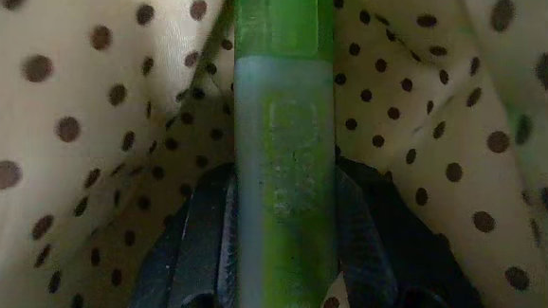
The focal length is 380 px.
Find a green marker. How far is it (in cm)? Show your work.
Location: (283, 70)
Edges: (236, 149), (334, 148)
Size in the image = √((334 − 236)² + (149 − 148)²) = 98 px
Actual size ≈ 2.2 cm
Distance from the camera = focal length × actual size ÷ size in the image = 380 × 2.2 ÷ 98 = 8.5 cm
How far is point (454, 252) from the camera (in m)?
0.073
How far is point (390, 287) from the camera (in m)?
0.061
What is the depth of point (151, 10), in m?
0.072
